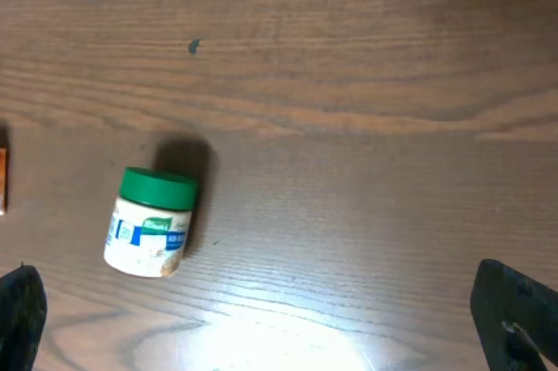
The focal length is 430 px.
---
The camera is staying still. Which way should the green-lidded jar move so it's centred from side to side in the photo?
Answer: Right
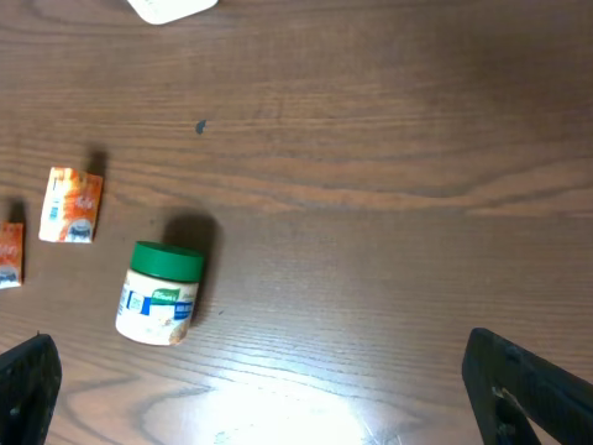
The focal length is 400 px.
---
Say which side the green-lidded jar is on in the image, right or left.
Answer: Left
